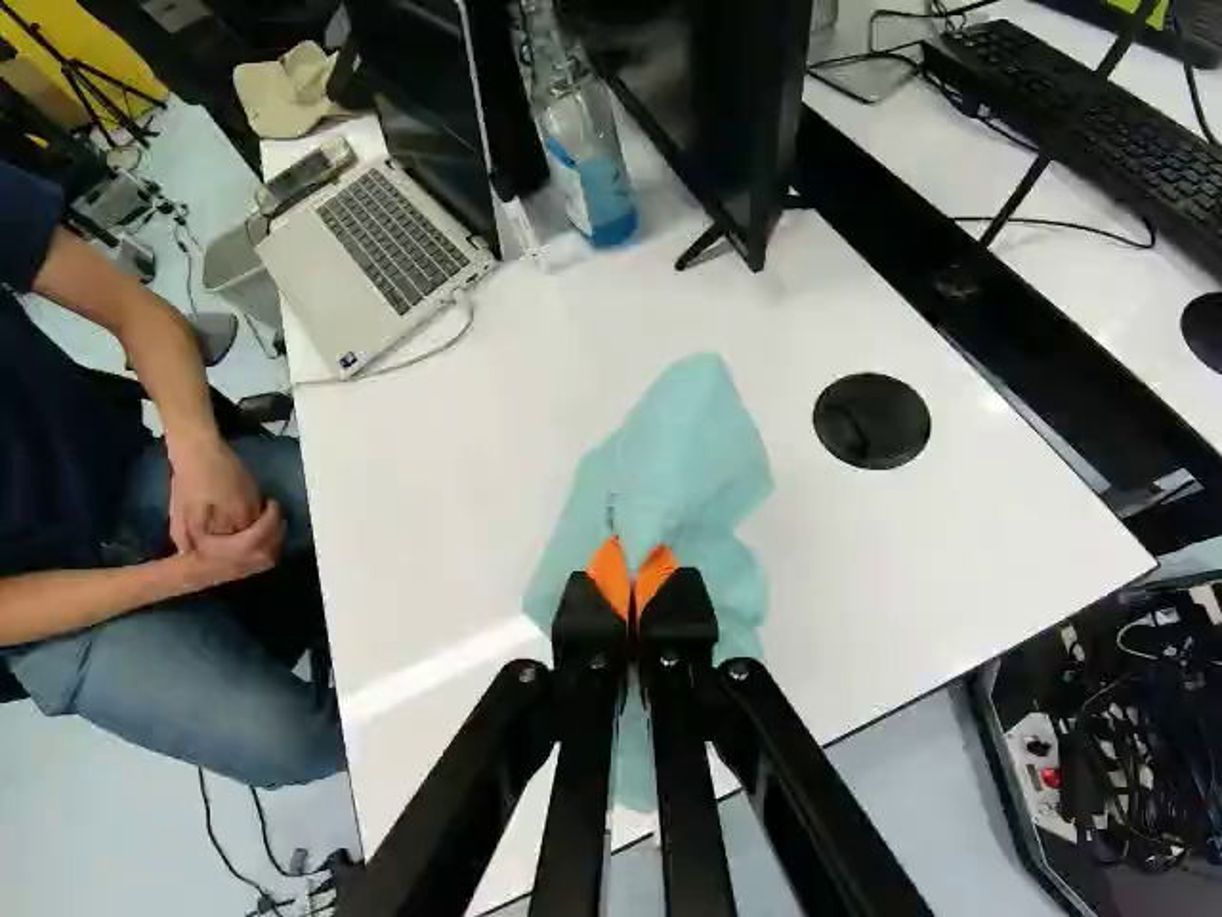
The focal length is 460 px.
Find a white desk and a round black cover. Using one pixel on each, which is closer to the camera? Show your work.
White desk: pixel (449, 440), depth ≈ 45.2 cm
Round black cover: pixel (873, 423), depth ≈ 38.3 cm
Compare the depths: 38.3 < 45.2
Closer to the camera: round black cover
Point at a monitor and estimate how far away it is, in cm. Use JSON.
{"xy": [716, 98], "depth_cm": 33.9}
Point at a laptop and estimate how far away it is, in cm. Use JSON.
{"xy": [384, 237], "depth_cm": 56.5}
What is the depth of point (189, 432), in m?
0.590
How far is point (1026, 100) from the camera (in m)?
0.439
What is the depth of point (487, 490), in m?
0.424
